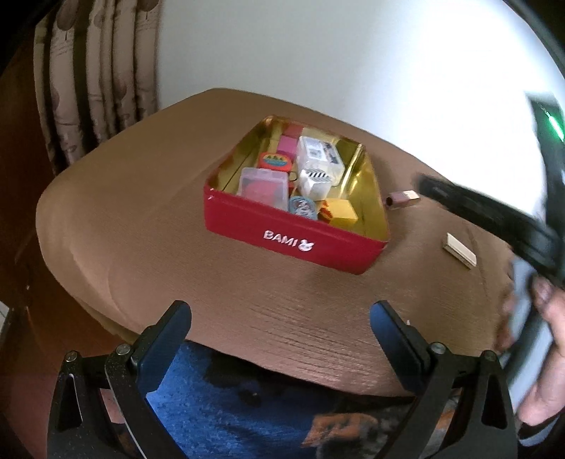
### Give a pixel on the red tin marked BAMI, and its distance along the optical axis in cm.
(292, 243), 21.9 cm

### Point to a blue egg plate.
No blue egg plate in view, so I can't say.

